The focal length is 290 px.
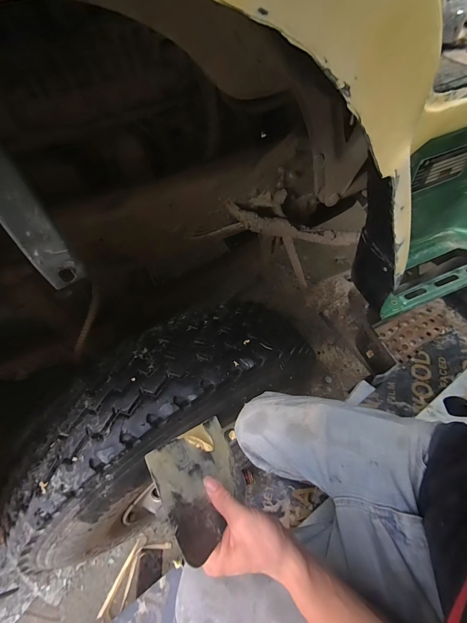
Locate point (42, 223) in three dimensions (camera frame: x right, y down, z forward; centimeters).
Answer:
(-14.3, -6.6, 21.9)

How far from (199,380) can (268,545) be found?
35.8 cm

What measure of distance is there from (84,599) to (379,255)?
1.658 meters

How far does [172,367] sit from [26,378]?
1.065m

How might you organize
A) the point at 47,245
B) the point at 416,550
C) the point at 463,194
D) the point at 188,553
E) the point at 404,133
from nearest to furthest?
the point at 47,245, the point at 188,553, the point at 404,133, the point at 416,550, the point at 463,194

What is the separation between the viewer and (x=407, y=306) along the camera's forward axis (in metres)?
0.718

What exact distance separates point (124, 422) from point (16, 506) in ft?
0.978

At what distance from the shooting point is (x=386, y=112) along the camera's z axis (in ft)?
0.910

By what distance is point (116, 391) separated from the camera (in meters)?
0.617

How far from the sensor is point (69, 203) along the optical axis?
90.6cm

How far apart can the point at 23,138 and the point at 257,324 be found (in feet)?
2.680

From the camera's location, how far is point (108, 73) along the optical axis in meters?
0.818

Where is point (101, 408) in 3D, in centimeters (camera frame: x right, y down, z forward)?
(-27.1, 20.0, 60.3)

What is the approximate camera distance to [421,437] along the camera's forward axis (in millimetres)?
509

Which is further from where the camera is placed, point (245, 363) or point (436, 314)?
point (436, 314)

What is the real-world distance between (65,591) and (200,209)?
1558 millimetres

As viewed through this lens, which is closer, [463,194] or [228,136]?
[463,194]

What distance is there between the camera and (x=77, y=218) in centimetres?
90.5

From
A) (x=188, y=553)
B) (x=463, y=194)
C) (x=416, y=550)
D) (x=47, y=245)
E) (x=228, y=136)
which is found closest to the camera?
(x=47, y=245)

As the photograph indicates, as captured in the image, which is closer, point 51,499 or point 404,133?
point 404,133

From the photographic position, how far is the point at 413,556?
40.1 cm

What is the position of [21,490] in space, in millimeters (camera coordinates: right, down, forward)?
(-435, 368, 601)

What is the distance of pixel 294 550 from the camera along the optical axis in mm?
319
